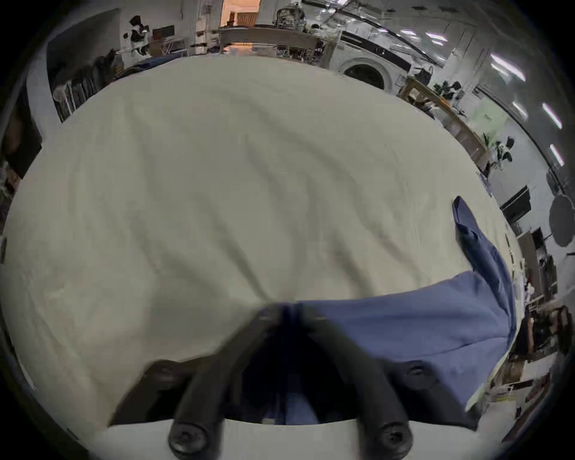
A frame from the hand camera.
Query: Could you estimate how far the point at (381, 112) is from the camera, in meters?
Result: 0.303
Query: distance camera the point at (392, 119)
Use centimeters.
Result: 30.4
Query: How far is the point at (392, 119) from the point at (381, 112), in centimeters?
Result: 3.3
